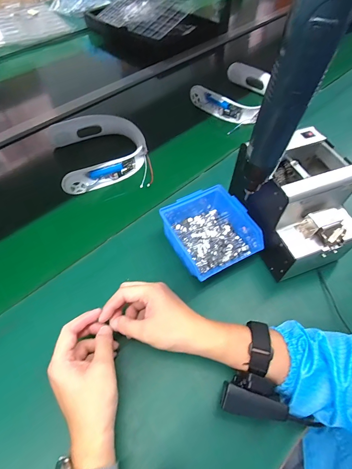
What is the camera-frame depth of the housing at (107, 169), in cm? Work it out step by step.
Edges: (60, 182), (146, 158)
Real size across the line of sight ≈ 19.6 cm
Size in the image = √((146 − 60)² + (182 − 158)²) = 89 px
Focal length ≈ 270 px
Depth = focal length × real size / size in the image = 270 × 19.6 / 89 = 59.5 cm
